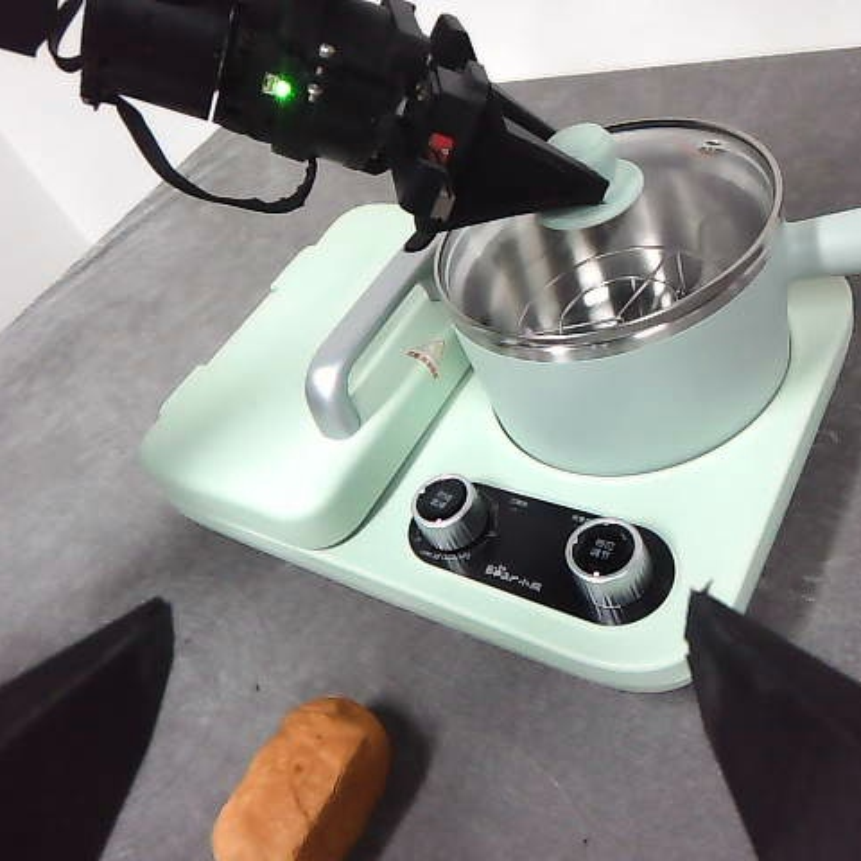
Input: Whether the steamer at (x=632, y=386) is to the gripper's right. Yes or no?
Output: Yes.
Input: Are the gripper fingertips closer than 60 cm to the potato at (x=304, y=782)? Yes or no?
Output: Yes.
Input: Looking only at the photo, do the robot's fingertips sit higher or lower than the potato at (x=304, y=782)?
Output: Higher.
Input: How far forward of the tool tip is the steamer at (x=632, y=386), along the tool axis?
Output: 21.9 cm.
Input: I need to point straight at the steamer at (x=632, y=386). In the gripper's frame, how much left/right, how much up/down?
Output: 8.5 cm right, then 3.5 cm down.
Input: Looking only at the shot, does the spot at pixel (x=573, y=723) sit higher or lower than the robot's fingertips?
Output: Lower.
